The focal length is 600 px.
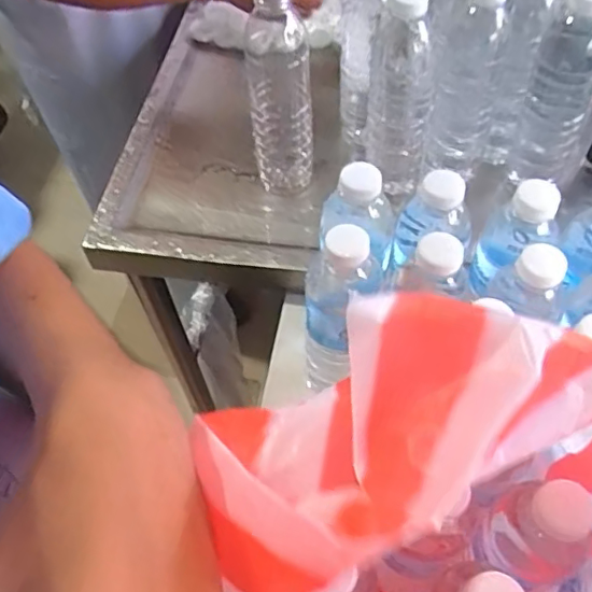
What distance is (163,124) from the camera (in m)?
0.75

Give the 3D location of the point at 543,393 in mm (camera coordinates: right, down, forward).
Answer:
(97, 38, 228)

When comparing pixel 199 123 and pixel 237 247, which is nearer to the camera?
pixel 237 247

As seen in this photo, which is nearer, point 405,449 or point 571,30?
point 405,449

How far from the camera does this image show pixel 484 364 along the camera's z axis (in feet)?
0.70

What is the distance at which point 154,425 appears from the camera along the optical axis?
0.22 m

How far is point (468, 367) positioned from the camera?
0.712ft

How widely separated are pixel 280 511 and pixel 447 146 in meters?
0.51

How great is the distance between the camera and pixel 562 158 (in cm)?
62.2

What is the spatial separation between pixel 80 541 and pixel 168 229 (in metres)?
0.49

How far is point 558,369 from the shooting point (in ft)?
0.74

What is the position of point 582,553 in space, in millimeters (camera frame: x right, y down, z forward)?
(176, 158, 347)

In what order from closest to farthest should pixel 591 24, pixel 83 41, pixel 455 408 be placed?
pixel 455 408
pixel 591 24
pixel 83 41

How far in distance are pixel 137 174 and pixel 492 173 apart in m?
0.40

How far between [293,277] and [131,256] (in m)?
0.17

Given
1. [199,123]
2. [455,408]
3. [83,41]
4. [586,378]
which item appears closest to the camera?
[455,408]

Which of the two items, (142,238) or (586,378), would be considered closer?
(586,378)

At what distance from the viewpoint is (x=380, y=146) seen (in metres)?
0.61

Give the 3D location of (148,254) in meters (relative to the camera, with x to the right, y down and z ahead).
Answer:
(-0.152, -0.041, 0.638)

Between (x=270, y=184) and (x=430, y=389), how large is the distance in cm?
50.0

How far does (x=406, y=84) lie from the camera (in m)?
0.60

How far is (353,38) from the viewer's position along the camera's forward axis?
627mm

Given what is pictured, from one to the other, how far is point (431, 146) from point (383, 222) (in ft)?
0.61
